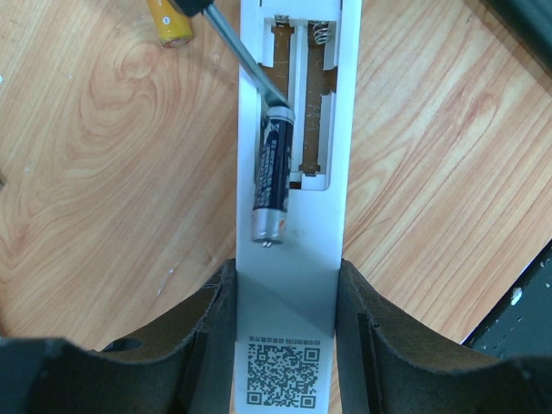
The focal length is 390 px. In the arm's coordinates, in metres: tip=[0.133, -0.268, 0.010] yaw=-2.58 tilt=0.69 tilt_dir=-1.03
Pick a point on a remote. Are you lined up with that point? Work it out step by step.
Remote: at (303, 273)
Spot straight below the gripper: (288, 268)
Error right in the picture ≈ 0.005 m
Error up in the picture ≈ 0.004 m
Picture right, in the arm's axes = (cos(yaw), sin(yaw)) = (cos(-2.58), sin(-2.58)) = (-0.846, -0.533)
Picture up, in the arm's axes = (-sin(yaw), cos(yaw)) = (0.533, -0.846)
Move = error right * picture right + error up * picture up = 0.005 * (-0.846, -0.533) + 0.004 * (0.533, -0.846) = (-0.002, -0.006) m
New position = tip + move = (0.133, -0.268) + (-0.002, -0.006) = (0.131, -0.274) m
Distance to move = sqrt((-0.002)^2 + (-0.006)^2) = 0.006 m
Lined up (within 0.02 m)? 0.006 < 0.02, so yes
